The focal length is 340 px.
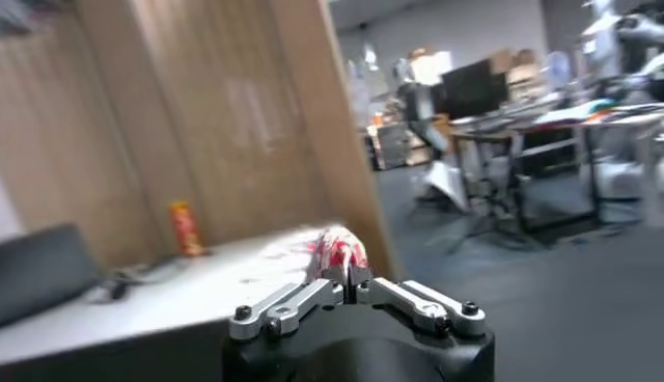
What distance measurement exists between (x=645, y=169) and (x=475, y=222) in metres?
1.41

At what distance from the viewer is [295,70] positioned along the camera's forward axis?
130.9 centimetres

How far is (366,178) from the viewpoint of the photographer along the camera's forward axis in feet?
3.45

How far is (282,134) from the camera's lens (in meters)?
1.42

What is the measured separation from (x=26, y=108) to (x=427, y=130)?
3.26 meters

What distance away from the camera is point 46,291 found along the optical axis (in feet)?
3.54

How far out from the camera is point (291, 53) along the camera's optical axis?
1282 mm

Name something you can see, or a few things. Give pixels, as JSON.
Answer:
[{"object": "shirt", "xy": [339, 254]}]

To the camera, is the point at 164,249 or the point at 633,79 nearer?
the point at 164,249

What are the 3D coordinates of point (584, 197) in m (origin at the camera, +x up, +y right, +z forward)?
(-0.047, 2.064, 2.763)

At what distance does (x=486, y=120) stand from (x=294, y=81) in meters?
2.33

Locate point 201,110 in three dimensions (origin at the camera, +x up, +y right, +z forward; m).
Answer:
(0.325, -0.522, 1.358)

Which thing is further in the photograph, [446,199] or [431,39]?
[431,39]

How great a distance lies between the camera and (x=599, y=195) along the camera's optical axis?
7.206 ft

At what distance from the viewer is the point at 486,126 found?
2791 millimetres

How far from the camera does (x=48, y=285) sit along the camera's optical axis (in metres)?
1.08

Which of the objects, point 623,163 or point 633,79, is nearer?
point 633,79

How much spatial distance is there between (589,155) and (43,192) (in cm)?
300.2
